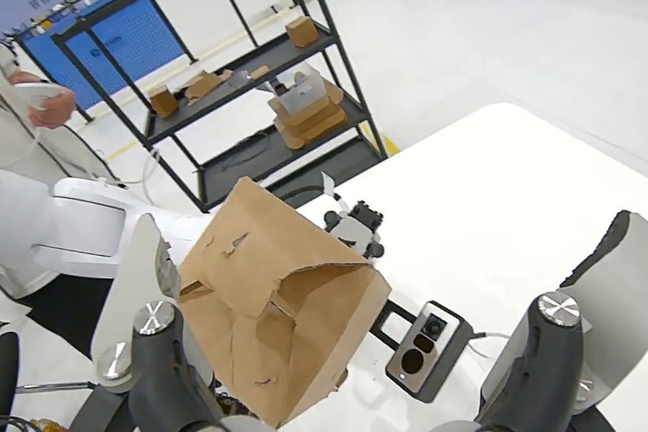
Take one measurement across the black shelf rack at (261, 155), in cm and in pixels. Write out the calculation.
Physical size: about 80.9 cm
Opposite edges: (140, 142), (334, 26)
Size in the image = sqrt((334 - 140)^2 + (142 - 26)^2) = 226 px
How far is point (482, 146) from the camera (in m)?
0.677
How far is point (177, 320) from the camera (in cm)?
8.9
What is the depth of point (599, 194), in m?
0.516
